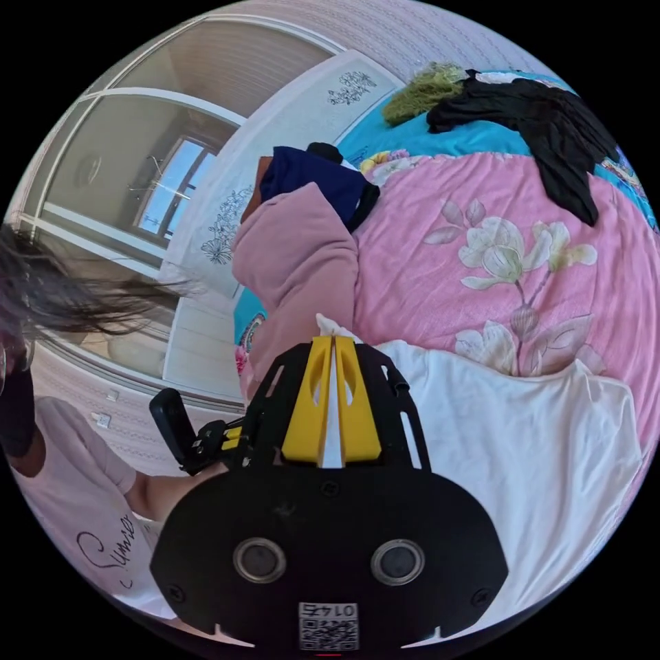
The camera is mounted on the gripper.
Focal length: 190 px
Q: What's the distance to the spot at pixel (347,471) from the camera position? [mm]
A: Its depth is about 48 mm.
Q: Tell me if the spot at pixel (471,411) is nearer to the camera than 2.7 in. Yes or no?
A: No.
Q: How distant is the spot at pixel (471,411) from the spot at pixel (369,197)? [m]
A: Best guess: 0.362 m.
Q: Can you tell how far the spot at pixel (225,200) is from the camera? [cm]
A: I'd estimate 63.8 cm.
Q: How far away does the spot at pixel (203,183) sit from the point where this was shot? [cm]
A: Somewhere near 56.6 cm.
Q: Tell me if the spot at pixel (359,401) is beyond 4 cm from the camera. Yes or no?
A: Yes.
